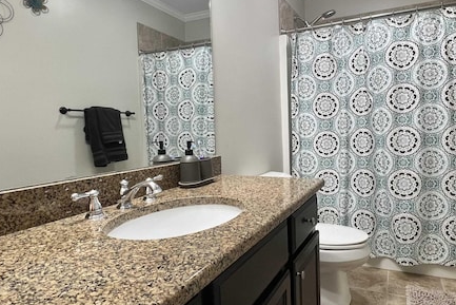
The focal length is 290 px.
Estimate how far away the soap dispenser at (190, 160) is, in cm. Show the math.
Endpoints: (190, 140), (190, 184)
Real span ~ 18.8 cm
Span in pixels = 184 - 140 = 44 px
Distance = focal length * real span / span in pixels = 290 * 18.8 / 44 = 123.9 cm
